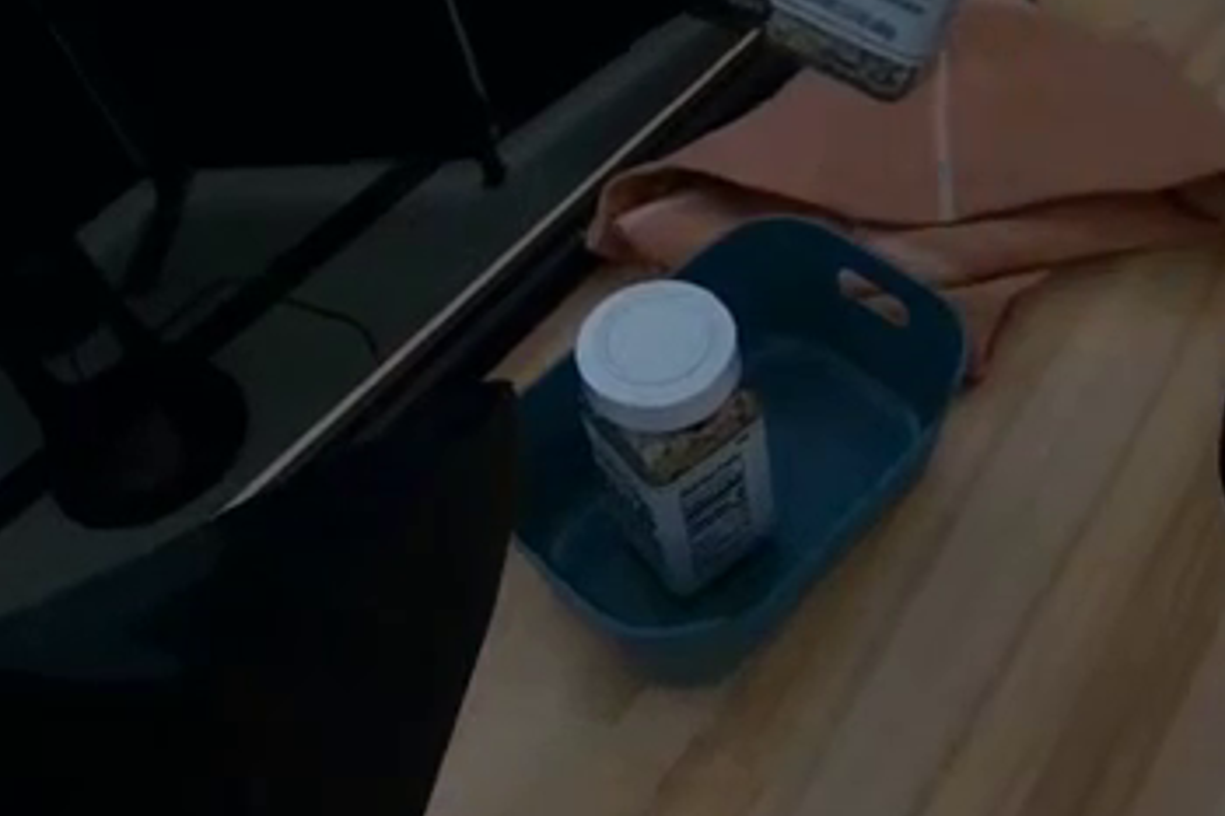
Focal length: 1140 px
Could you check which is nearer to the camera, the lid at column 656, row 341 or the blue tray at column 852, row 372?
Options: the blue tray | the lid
the lid
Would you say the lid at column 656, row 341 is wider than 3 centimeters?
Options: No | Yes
Yes
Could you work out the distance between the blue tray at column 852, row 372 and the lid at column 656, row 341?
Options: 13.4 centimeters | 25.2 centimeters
13.4 centimeters
